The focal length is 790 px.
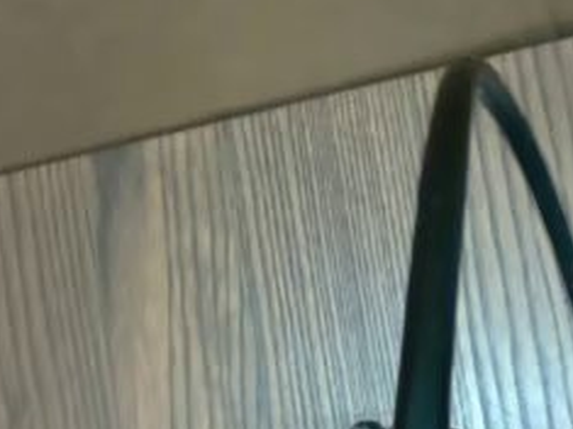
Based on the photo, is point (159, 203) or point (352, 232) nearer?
point (352, 232)

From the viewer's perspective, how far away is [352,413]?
34.0cm

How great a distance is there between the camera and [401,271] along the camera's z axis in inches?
13.05

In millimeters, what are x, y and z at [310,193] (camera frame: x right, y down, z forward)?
(12, -9, 349)

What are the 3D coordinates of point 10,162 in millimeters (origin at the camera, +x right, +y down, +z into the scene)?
(-122, -24, 384)

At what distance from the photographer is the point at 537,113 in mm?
309

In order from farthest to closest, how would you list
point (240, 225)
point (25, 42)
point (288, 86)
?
point (240, 225)
point (288, 86)
point (25, 42)

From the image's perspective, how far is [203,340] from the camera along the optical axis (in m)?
0.368

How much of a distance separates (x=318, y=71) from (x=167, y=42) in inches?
3.04

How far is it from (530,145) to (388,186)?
2.46 inches

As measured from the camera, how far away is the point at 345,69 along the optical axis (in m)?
0.311

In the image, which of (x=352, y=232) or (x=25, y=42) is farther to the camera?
(x=352, y=232)

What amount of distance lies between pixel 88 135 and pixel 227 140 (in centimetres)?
5.8

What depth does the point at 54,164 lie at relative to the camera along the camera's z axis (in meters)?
0.402

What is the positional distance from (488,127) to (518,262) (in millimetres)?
56

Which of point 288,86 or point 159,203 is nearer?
point 288,86

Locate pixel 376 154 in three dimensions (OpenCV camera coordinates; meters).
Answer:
(0.039, -0.026, 0.337)

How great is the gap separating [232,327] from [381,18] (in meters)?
0.166

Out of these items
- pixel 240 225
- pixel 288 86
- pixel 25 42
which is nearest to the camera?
pixel 25 42

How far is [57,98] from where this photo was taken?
0.294 meters

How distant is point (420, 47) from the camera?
292 mm

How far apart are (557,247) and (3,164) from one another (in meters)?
0.251

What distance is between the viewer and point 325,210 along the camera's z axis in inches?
13.61
